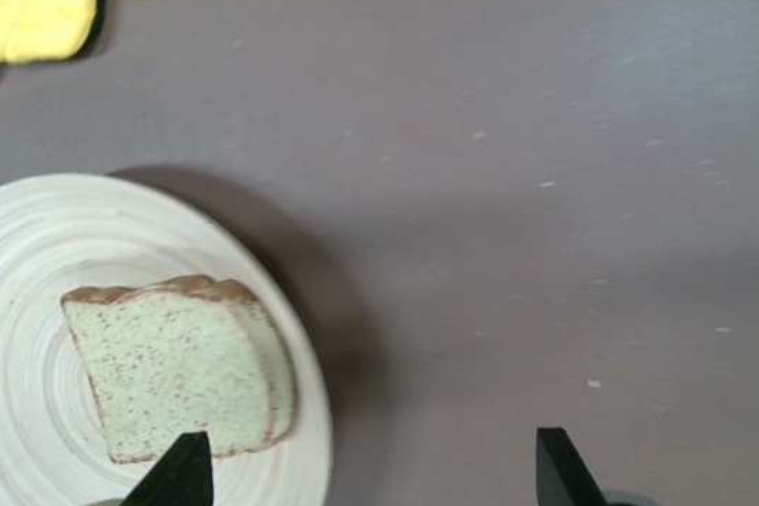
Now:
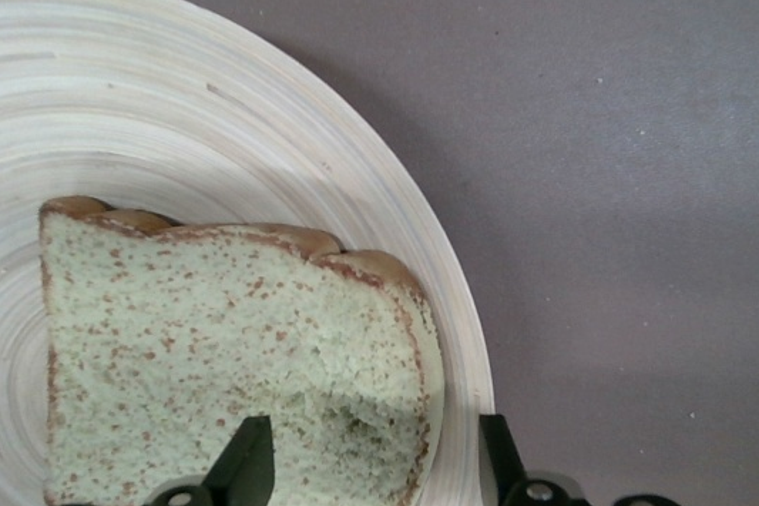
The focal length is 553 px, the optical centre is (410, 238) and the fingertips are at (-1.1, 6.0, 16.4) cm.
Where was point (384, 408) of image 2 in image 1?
[245, 368]
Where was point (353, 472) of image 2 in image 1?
[245, 408]
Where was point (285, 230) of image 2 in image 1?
[175, 280]
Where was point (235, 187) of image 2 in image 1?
[153, 261]
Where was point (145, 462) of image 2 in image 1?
[150, 427]
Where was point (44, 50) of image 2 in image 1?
[39, 216]
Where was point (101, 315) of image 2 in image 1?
[105, 350]
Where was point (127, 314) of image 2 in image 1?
[116, 346]
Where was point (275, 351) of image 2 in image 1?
[188, 349]
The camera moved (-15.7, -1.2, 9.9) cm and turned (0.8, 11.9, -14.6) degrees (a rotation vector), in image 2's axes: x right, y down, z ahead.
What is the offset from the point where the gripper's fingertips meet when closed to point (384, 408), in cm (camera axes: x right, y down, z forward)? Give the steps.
Match in image 1: (245, 368)
Lens distortion: small
With the camera's turn undone = (245, 368) rotated by (-0.8, -11.9, 14.6) degrees = (77, 323)
Shift in x = 77 - 384 = -307 px
Pixels from centre = 77 - 410 = -333 px
Depth = (focal length * move right - pixels from centre * move ahead) / shift = (553 * (-15.7) - (-333) * 9.9) / (-307) = (-8682.1 - (-3296.7)) / (-307) = -5385.4 / (-307) = 17.5 cm
Right of the camera = (x - centre x) * depth / focal length = (384 - 410) * 17.5 / 553 = -0.8 cm
Down from the camera = (y - centre y) * depth / focal length = (408 - 238) * 17.5 / 553 = 5.4 cm
Offset = (right, down, depth) - fingertips = (-0.8, 5.4, 17.5) - (-1.1, 6.0, 16.4) = (0.3, -0.6, 1.1) cm
Between the fingers? maybe
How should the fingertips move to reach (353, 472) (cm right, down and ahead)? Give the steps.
Match in image 1: (245, 408)
Lens distortion: small
With the camera's turn undone = (245, 408) rotated by (-0.8, -11.9, 14.6) degrees = (65, 366)
Shift in x = 65 - 353 = -288 px
Pixels from centre = 65 - 410 = -345 px
Depth = (focal length * move right - pixels from centre * move ahead) / shift = (553 * (-15.7) - (-345) * 9.9) / (-288) = (-8682.1 - (-3415.5)) / (-288) = -5266.6 / (-288) = 18.3 cm
Right of the camera = (x - centre x) * depth / focal length = (353 - 410) * 18.3 / 553 = -1.9 cm
Down from the camera = (y - centre y) * depth / focal length = (472 - 238) * 18.3 / 553 = 7.7 cm
Offset = (right, down, depth) - fingertips = (-1.9, 7.7, 18.3) - (-1.1, 6.0, 16.4) = (-0.8, 1.7, 1.9) cm
Between the fingers? no
